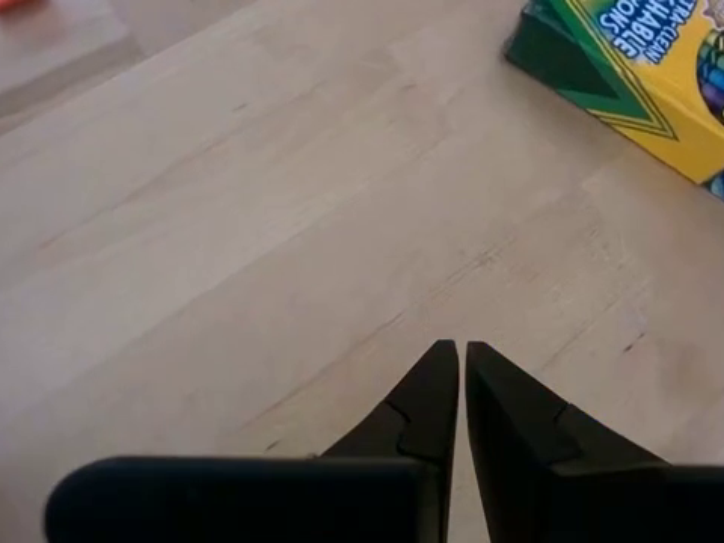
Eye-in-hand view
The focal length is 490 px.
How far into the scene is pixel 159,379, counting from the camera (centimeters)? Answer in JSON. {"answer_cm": 17.5}
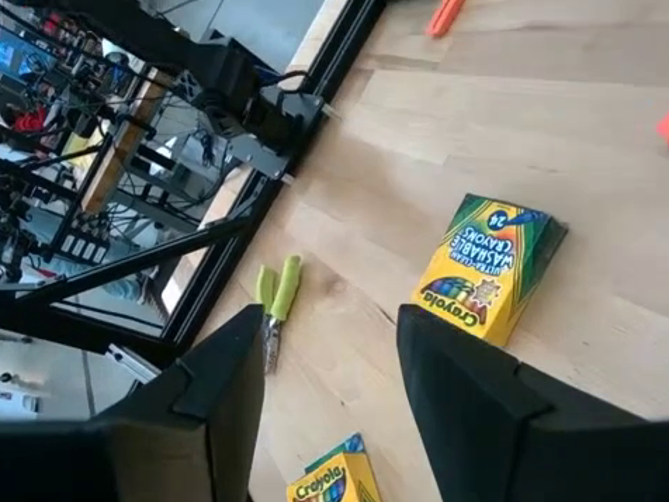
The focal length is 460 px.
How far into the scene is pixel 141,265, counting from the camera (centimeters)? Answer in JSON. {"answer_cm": 57.5}
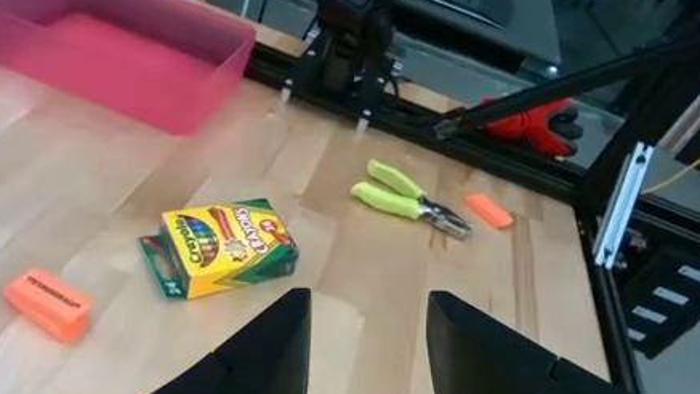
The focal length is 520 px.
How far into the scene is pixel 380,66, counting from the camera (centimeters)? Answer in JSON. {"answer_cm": 69.0}
